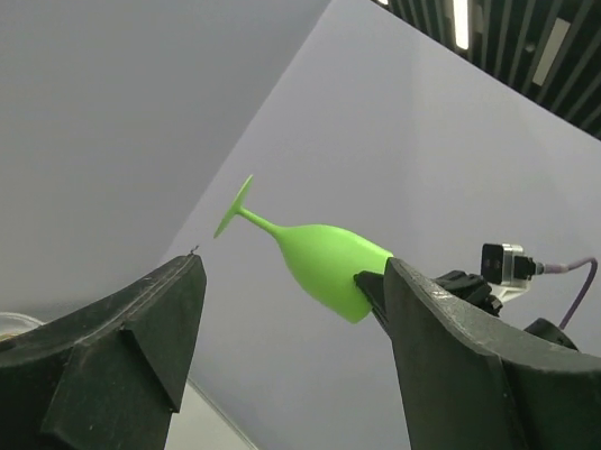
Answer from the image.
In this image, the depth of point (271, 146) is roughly 1032 millimetres.
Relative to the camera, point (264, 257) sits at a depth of 1027 millimetres.
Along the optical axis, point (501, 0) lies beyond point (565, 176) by 1893 millimetres.
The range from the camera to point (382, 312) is 402 millimetres.
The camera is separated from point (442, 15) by 3421 millimetres.
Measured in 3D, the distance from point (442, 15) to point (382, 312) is 3647 millimetres.
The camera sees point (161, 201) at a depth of 984 millimetres.
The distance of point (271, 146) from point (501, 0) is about 2499 millimetres.
